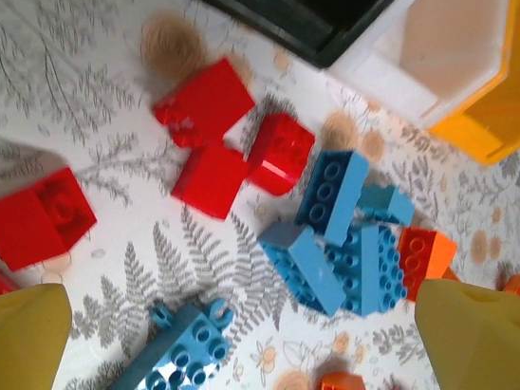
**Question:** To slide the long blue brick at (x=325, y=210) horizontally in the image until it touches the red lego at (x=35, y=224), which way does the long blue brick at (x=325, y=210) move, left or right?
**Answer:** left

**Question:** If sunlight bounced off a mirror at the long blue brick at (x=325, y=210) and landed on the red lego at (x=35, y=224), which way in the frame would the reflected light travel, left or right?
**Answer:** left

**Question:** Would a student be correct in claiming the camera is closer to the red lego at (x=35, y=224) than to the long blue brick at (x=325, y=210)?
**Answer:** yes

